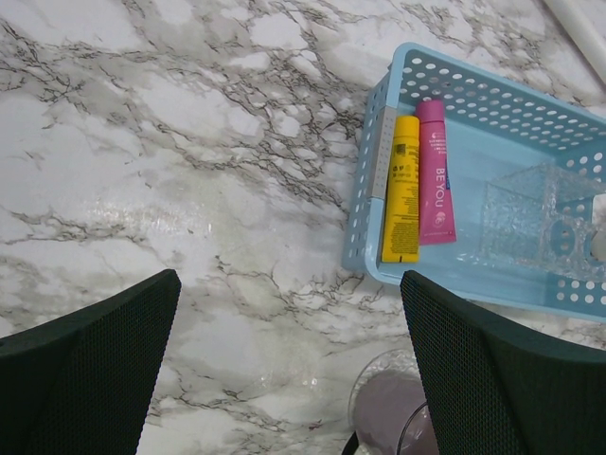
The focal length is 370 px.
Q: Answer with one object name: which is closer to the gripper's fingertips, the yellow toothpaste or the basket @ (507,128)?
Options: the yellow toothpaste | the basket
A: the yellow toothpaste
Q: Which direction in the image, down or up, should the basket @ (507,128) be moved toward the pink toothpaste tube?
Options: down | up
A: down
Q: Is the gripper situated to the left of the pink toothpaste tube?
Options: Yes | No
A: Yes
Q: Suppose the gripper extends 10 cm forward. Do the fingertips end up beyond the point level with the pink toothpaste tube?
Options: No | Yes
A: No
